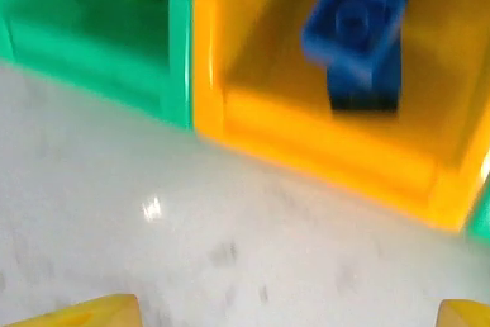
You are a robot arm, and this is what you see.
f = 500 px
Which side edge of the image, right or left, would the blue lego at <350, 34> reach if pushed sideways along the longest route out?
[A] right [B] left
B
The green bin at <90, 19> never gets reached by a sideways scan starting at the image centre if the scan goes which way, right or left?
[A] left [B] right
B
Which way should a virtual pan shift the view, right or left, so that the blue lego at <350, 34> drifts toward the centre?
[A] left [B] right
B
